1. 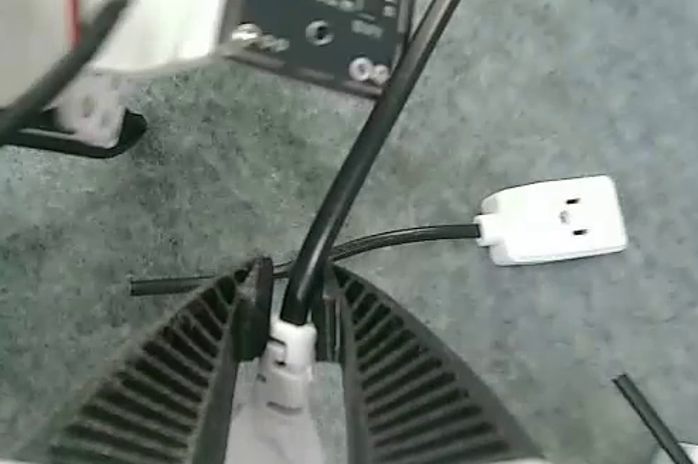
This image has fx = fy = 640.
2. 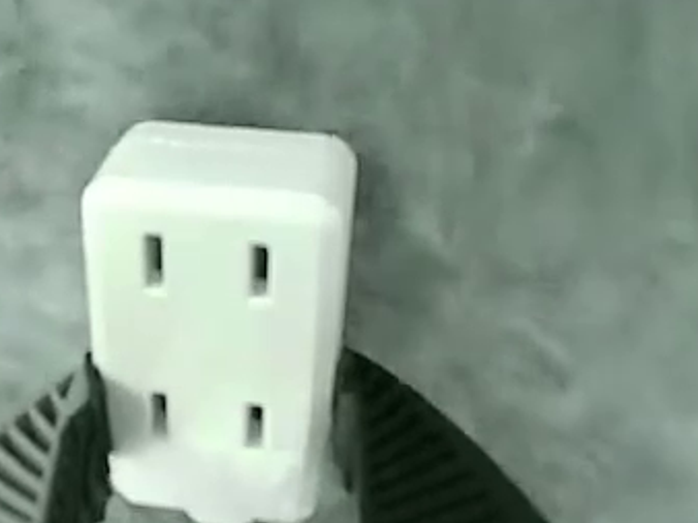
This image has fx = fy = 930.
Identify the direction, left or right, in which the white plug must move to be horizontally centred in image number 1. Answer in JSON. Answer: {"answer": "left"}
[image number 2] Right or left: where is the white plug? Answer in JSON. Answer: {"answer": "left"}
